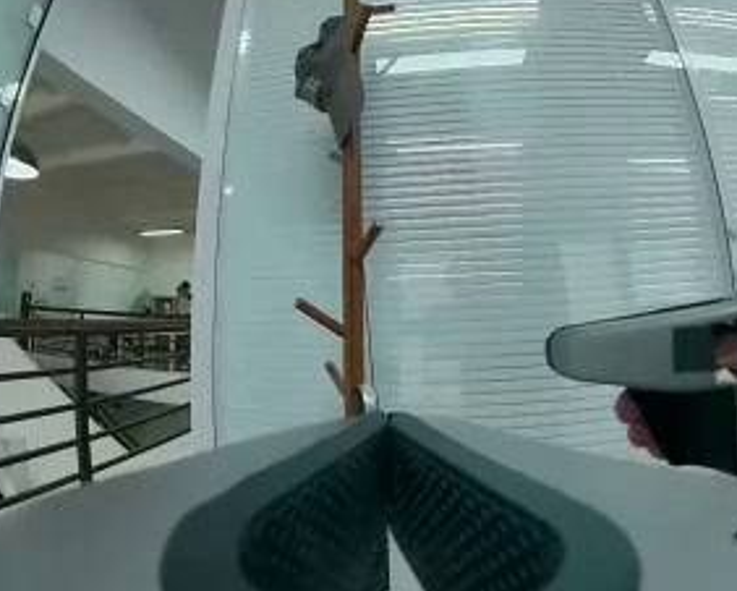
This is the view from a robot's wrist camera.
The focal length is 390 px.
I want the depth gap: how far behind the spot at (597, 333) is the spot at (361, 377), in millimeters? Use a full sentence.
The spot at (361, 377) is farther from the camera than the spot at (597, 333) by 434 millimetres.
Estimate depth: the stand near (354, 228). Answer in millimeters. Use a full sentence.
The stand near (354, 228) is at a depth of 590 millimetres.
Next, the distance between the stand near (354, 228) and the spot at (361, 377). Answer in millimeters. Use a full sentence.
The vector from the stand near (354, 228) to the spot at (361, 377) has a length of 222 millimetres.
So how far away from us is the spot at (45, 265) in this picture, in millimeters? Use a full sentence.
From the lens, the spot at (45, 265) is about 2943 millimetres away.
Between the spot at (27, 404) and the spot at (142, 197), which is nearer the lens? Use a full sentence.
Looking at the spot at (142, 197) and the spot at (27, 404), the camera sits closer to the spot at (27, 404).
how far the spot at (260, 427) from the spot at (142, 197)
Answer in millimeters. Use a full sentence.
distance from the spot at (260, 427) to the spot at (142, 197) is roughly 2873 millimetres
